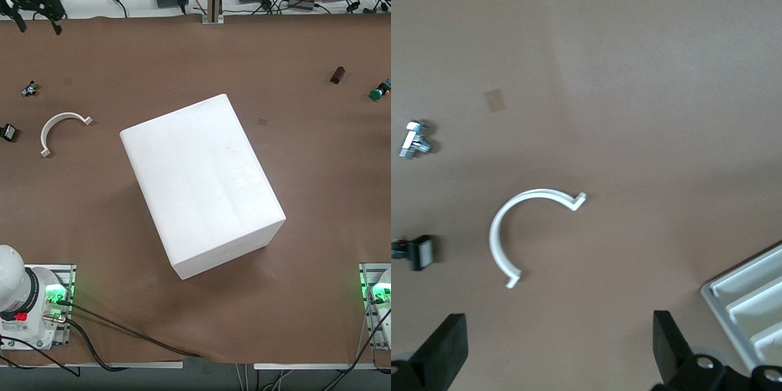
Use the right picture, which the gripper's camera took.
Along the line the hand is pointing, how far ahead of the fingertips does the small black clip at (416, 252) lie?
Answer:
317 millimeters
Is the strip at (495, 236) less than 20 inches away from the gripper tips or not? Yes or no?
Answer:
Yes
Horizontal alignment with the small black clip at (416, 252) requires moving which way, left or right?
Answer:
Left
